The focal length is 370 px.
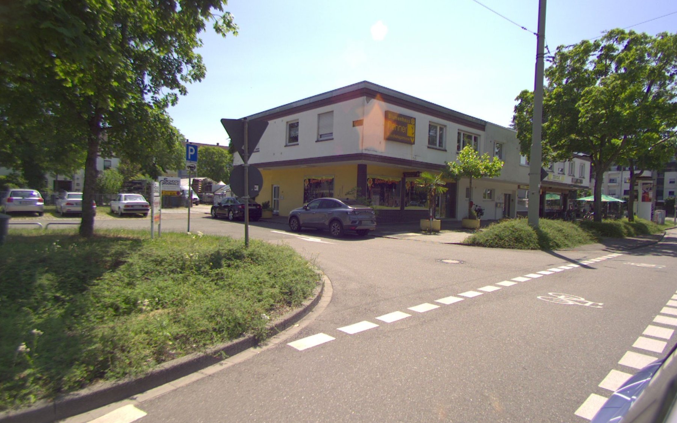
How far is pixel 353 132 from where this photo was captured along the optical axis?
18.6 meters

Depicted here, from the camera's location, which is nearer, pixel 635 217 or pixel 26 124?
pixel 26 124

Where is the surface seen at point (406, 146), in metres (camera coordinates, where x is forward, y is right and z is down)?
(20.32, 3.66, -3.38)

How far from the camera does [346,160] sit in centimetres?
1981

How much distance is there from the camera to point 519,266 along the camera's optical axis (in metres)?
9.45

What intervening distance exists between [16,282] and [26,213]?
23.9 meters

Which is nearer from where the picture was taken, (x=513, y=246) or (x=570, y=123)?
(x=513, y=246)

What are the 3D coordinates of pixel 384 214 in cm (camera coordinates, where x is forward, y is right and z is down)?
(2235, 269, 18)

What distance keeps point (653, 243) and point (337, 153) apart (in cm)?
1548

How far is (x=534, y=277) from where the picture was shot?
799 centimetres

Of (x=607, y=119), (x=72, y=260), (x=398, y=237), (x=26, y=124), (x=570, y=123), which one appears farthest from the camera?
(x=570, y=123)

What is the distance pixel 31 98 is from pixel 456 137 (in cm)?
2099

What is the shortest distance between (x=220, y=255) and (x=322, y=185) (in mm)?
18627

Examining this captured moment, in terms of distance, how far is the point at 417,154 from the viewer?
68.9 feet

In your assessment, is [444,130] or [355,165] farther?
[444,130]

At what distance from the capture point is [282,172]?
27.0 metres

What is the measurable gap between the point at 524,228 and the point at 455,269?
7091 mm

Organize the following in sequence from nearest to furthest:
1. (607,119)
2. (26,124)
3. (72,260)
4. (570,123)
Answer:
1. (72,260)
2. (26,124)
3. (607,119)
4. (570,123)

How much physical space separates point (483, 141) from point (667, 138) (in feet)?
30.9

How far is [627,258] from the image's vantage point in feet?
38.7

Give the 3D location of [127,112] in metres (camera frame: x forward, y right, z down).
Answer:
(10.92, -6.29, -2.83)

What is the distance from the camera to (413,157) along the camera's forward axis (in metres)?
20.7

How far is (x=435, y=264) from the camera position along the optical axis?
9.34 meters
